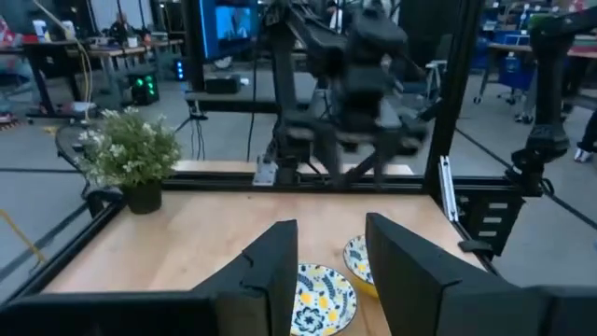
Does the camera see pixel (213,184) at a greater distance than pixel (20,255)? no
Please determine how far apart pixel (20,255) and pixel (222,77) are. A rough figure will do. roughly 170cm
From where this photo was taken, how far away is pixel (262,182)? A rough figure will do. roughly 76cm
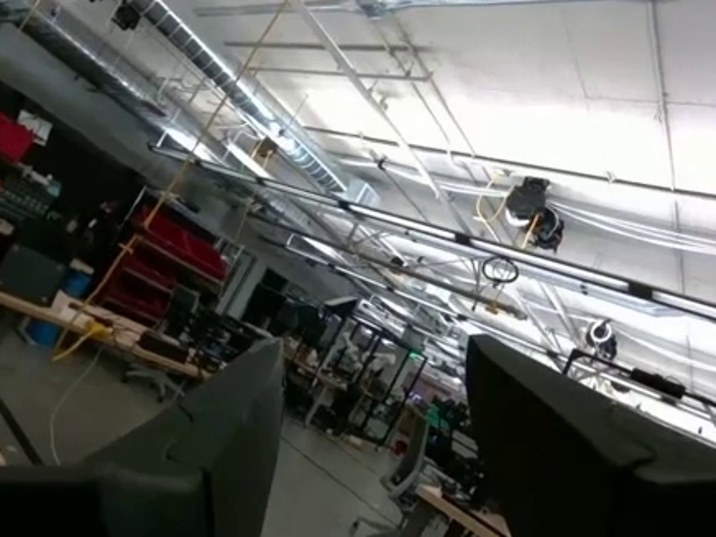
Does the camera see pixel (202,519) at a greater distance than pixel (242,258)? no
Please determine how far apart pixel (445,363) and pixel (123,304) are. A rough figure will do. roughly 323cm
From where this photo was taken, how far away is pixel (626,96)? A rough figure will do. roughly 289cm
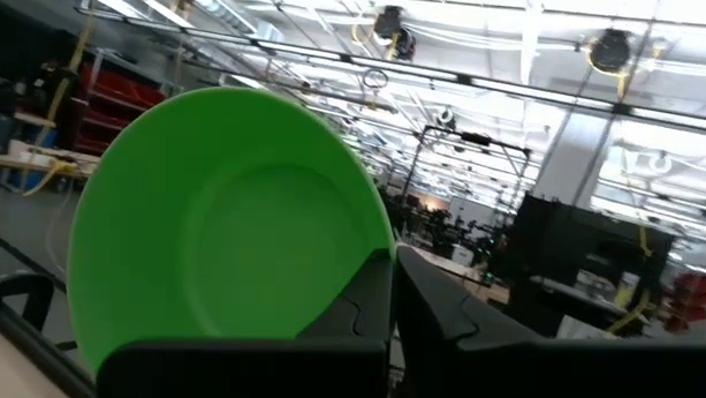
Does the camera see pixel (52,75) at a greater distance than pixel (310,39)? no
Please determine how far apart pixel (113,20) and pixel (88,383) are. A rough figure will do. roughly 550cm
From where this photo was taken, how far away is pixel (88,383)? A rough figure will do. roughly 43cm
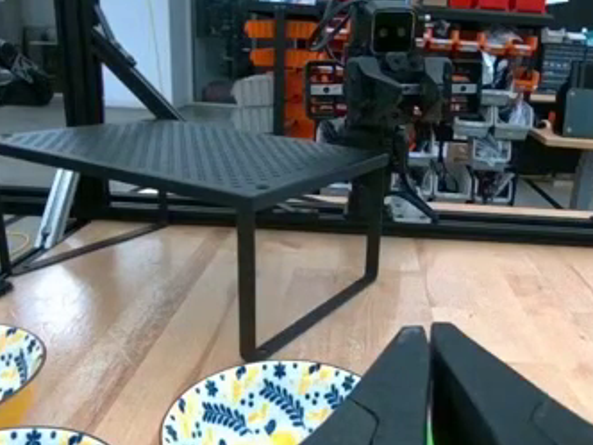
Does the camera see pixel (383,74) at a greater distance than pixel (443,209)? no
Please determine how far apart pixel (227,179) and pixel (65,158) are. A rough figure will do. roughly 15cm
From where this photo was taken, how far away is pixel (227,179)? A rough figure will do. roughly 44cm
